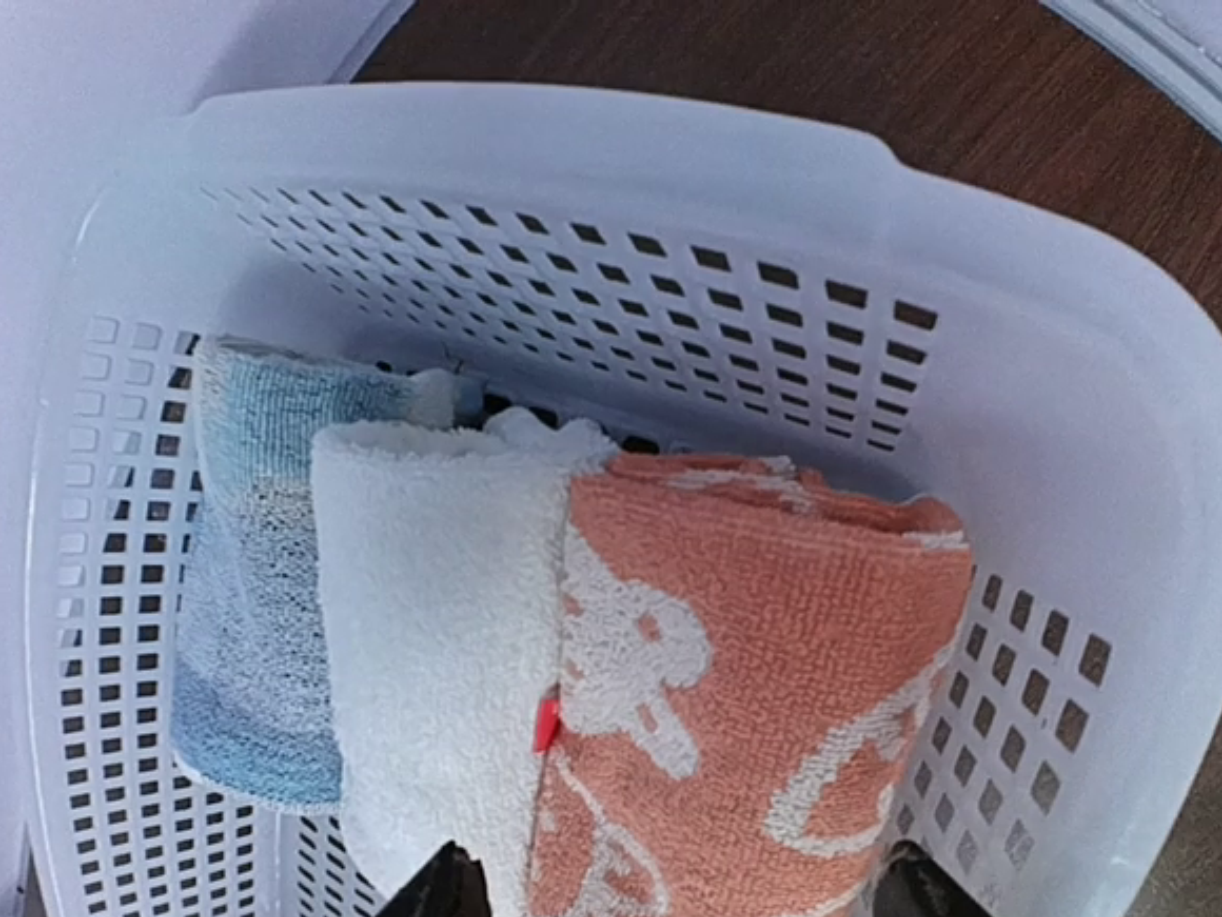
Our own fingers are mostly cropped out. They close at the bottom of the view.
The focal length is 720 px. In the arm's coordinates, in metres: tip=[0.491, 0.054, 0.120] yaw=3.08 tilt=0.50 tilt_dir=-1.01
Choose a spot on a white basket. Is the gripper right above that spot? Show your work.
White basket: at (677, 272)
Spot straight below the gripper: (718, 819)
Offset right in the image ≈ -0.002 m
Offset up in the image ≈ 0.089 m
Image right, in the arm's axes = (cos(yaw), sin(yaw)) = (cos(3.08), sin(3.08)) = (-0.998, 0.062)
Image up, in the arm's axes = (-sin(yaw), cos(yaw)) = (-0.062, -0.998)
Move = offset right × image right + offset up × image up = -0.002 × (-0.998, 0.062) + 0.089 × (-0.062, -0.998) = (-0.004, -0.089) m
New position = tip + move = (0.491, 0.054) + (-0.004, -0.089) = (0.487, -0.035) m
Distance to move = √((-0.004)² + (-0.089)²) = 0.089 m
Lined up (within 0.02 m)? 0.089 ≥ 0.02, so no
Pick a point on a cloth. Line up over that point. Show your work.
Cloth: at (765, 616)
Spot straight below the gripper: (718, 819)
Offset right in the image ≈ 0.009 m
Offset up in the image ≈ 0.037 m
Image right, in the arm's axes = (cos(yaw), sin(yaw)) = (cos(3.08), sin(3.08)) = (-0.998, 0.062)
Image up, in the arm's axes = (-sin(yaw), cos(yaw)) = (-0.062, -0.998)
Move = offset right × image right + offset up × image up = 0.009 × (-0.998, 0.062) + 0.037 × (-0.062, -0.998) = (-0.011, -0.036) m
New position = tip + move = (0.491, 0.054) + (-0.011, -0.036) = (0.480, 0.018) m
Distance to move = √((-0.011)² + (-0.036)²) = 0.038 m
Lined up already (within 0.02 m)? 0.038 ≥ 0.02, so no
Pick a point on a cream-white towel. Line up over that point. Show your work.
Cream-white towel: at (441, 525)
Spot straight below the gripper: (718, 819)
Offset right in the image ≈ -0.050 m
Offset up in the image ≈ 0.050 m
Image right, in the arm's axes = (cos(yaw), sin(yaw)) = (cos(3.08), sin(3.08)) = (-0.998, 0.062)
Image up, in the arm's axes = (-sin(yaw), cos(yaw)) = (-0.062, -0.998)
Move = offset right × image right + offset up × image up = -0.050 × (-0.998, 0.062) + 0.050 × (-0.062, -0.998) = (0.047, -0.053) m
New position = tip + move = (0.491, 0.054) + (0.047, -0.053) = (0.538, 0.001) m
Distance to move = √(0.047² + (-0.053)²) = 0.071 m
Lined up already (within 0.02 m)? 0.071 ≥ 0.02, so no
